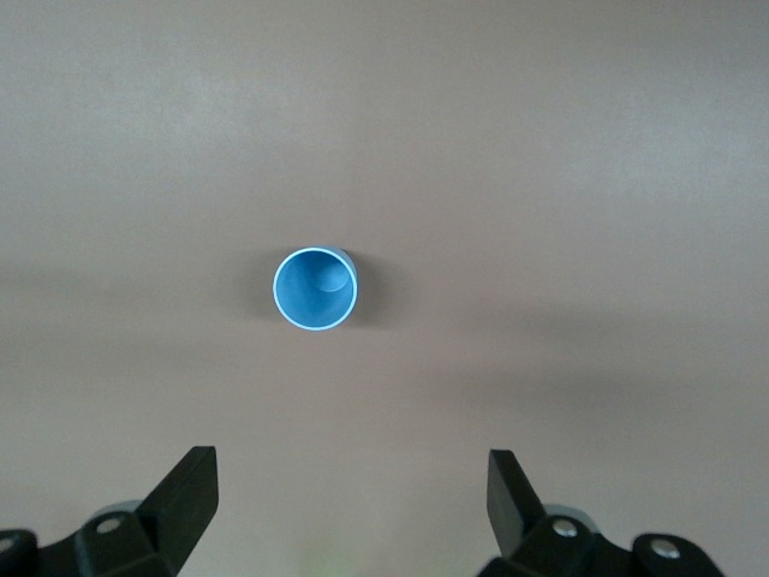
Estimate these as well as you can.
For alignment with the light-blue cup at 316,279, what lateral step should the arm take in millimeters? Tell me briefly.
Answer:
I'd say 67 mm left.
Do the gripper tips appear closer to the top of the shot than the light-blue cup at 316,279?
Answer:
No.
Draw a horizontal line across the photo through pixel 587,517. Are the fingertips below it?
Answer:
No.
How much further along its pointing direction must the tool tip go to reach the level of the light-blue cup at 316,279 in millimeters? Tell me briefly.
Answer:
Around 376 mm to go.
